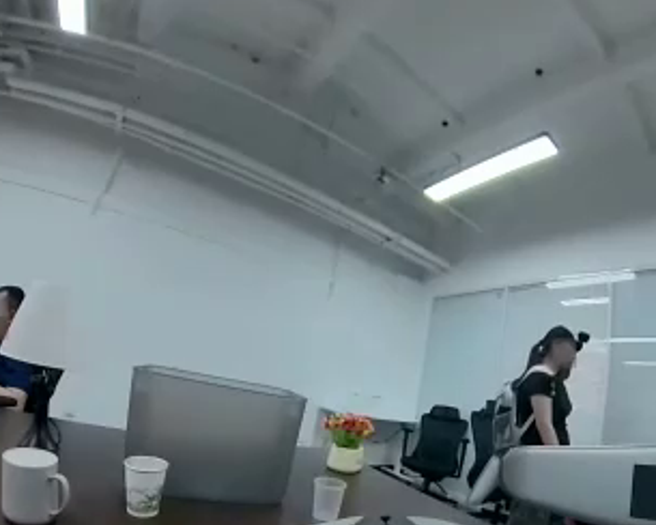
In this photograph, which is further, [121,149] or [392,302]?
[392,302]

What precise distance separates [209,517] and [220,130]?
11.417 feet

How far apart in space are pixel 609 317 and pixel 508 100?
2.111m

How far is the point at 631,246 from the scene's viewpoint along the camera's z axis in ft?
7.056

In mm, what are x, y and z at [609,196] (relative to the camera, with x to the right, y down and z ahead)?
(2576, -800, 2484)

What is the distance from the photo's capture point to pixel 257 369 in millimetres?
3086

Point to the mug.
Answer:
(33, 485)

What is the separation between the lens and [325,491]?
51.9 cm

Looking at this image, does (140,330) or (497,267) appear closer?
(140,330)

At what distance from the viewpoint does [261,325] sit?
322.3cm

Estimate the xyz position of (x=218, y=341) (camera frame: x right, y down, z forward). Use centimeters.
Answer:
(-105.2, 70.2, 299.0)

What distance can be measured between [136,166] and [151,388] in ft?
10.372

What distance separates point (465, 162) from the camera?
3350 millimetres

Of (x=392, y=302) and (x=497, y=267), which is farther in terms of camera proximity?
(x=392, y=302)

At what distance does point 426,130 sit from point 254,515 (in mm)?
3672

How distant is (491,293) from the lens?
3.299 meters

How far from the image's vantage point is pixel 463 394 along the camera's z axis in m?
3.063

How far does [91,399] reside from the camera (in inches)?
91.95
